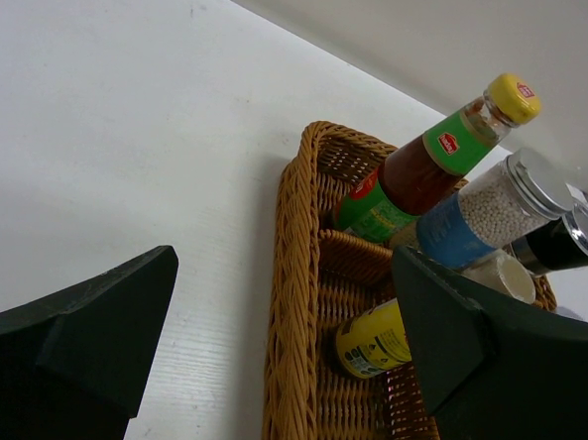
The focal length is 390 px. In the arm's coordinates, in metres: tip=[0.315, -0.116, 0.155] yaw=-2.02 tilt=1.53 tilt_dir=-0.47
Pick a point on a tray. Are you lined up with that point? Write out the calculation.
Tray: at (331, 275)
Spot straight below the gripper: (176, 353)
Offset right in the image ≈ 0.115 m
Offset up in the image ≈ 0.080 m
Image right, in the arm's axes = (cos(yaw), sin(yaw)) = (cos(-2.02), sin(-2.02)) = (-0.434, -0.901)
Image up, in the arm's axes = (-sin(yaw), cos(yaw)) = (0.901, -0.434)
Move = offset right × image right + offset up × image up = 0.115 × (-0.434, -0.901) + 0.080 × (0.901, -0.434) = (0.022, -0.138) m
Goal = tip + move = (0.315, -0.116) + (0.022, -0.138) = (0.337, -0.254) m
Length of the move = √(0.022² + (-0.138)²) = 0.140 m
Lined up (within 0.02 m)? 0.140 ≥ 0.02, so no
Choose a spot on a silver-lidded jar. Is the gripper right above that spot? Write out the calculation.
Silver-lidded jar: at (573, 241)
Spot straight below the gripper: (176, 353)
Offset right in the image ≈ 0.267 m
Offset up in the image ≈ 0.092 m
Image right, in the arm's axes = (cos(yaw), sin(yaw)) = (cos(-2.02), sin(-2.02)) = (-0.434, -0.901)
Image up, in the arm's axes = (-sin(yaw), cos(yaw)) = (0.901, -0.434)
Move = offset right × image right + offset up × image up = 0.267 × (-0.434, -0.901) + 0.092 × (0.901, -0.434) = (-0.033, -0.280) m
Goal = tip + move = (0.315, -0.116) + (-0.033, -0.280) = (0.282, -0.396) m
Length of the move = √((-0.033)² + (-0.280)²) = 0.282 m
Lined up (within 0.02 m)? 0.282 ≥ 0.02, so no
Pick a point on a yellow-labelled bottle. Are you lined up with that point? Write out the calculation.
Yellow-labelled bottle: at (371, 347)
Spot straight below the gripper: (176, 353)
Offset right in the image ≈ 0.111 m
Offset up in the image ≈ 0.005 m
Image right, in the arm's axes = (cos(yaw), sin(yaw)) = (cos(-2.02), sin(-2.02)) = (-0.434, -0.901)
Image up, in the arm's axes = (-sin(yaw), cos(yaw)) = (0.901, -0.434)
Move = offset right × image right + offset up × image up = 0.111 × (-0.434, -0.901) + 0.005 × (0.901, -0.434) = (-0.044, -0.102) m
Goal = tip + move = (0.315, -0.116) + (-0.044, -0.102) = (0.271, -0.218) m
Length of the move = √((-0.044)² + (-0.102)²) = 0.111 m
Lined up (within 0.02 m)? 0.111 ≥ 0.02, so no
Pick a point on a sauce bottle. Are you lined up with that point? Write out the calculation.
Sauce bottle: at (423, 170)
Spot straight below the gripper: (176, 353)
Offset right in the image ≈ 0.117 m
Offset up in the image ≈ 0.108 m
Image right, in the arm's axes = (cos(yaw), sin(yaw)) = (cos(-2.02), sin(-2.02)) = (-0.434, -0.901)
Image up, in the arm's axes = (-sin(yaw), cos(yaw)) = (0.901, -0.434)
Move = offset right × image right + offset up × image up = 0.117 × (-0.434, -0.901) + 0.108 × (0.901, -0.434) = (0.047, -0.152) m
Goal = tip + move = (0.315, -0.116) + (0.047, -0.152) = (0.362, -0.268) m
Length of the move = √(0.047² + (-0.152)²) = 0.159 m
Lined up (within 0.02 m)? 0.159 ≥ 0.02, so no
